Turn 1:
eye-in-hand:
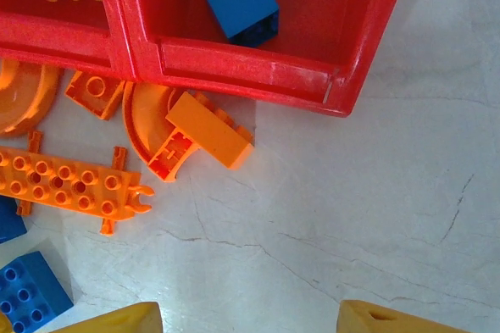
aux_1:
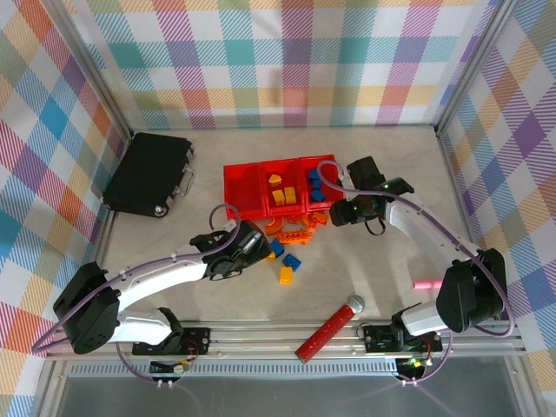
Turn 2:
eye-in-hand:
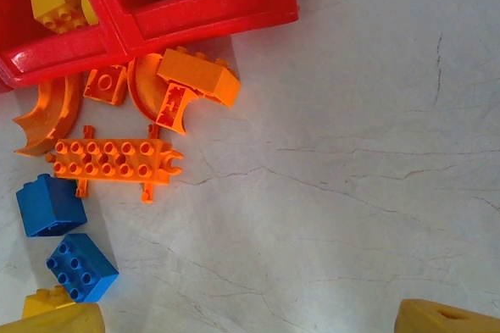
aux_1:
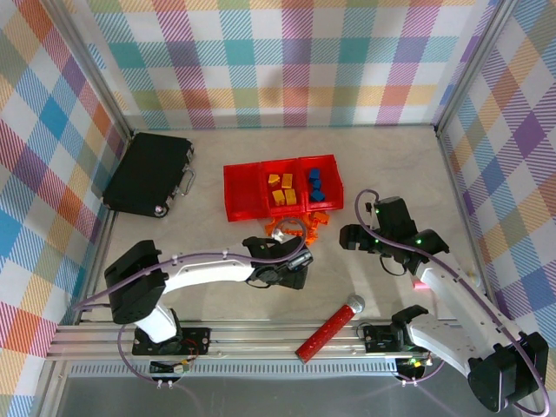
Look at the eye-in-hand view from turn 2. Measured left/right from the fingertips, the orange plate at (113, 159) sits 10 cm left.
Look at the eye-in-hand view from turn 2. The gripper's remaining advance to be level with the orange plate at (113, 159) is 17 cm.
